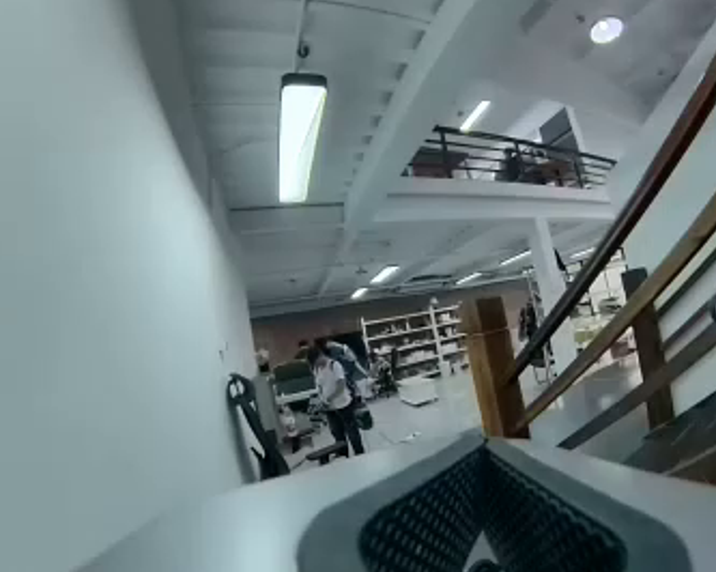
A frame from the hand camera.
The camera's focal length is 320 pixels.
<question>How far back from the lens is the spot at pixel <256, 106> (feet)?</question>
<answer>5.9</answer>
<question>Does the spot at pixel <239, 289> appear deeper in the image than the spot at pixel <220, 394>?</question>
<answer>Yes.</answer>
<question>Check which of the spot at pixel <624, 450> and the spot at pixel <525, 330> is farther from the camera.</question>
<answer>spot at pixel <525, 330></answer>
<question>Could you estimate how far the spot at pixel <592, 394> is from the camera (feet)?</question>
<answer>9.8</answer>
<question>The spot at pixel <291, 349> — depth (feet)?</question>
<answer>20.9</answer>
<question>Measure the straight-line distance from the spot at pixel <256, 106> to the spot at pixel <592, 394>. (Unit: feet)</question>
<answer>13.7</answer>
